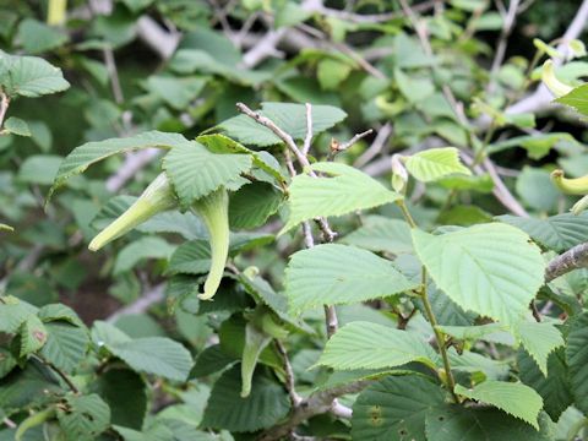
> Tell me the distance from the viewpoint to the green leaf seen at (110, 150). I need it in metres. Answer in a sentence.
The range from the camera to the green leaf seen at (110, 150) is 0.585 metres.
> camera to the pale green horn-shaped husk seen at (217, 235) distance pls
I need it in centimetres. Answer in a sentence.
From the viewpoint of this photo, the pale green horn-shaped husk seen at (217, 235) is 59.9 centimetres away.
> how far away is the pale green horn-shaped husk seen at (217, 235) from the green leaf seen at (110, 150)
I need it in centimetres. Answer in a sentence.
As the crow flies, the green leaf seen at (110, 150) to the pale green horn-shaped husk seen at (217, 235) is 6.4 centimetres.
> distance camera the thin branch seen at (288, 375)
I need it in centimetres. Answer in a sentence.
The thin branch seen at (288, 375) appears at a camera distance of 74.2 centimetres.
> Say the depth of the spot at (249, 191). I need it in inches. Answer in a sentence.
The camera is separated from the spot at (249, 191) by 25.5 inches.
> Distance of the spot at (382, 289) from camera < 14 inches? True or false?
false
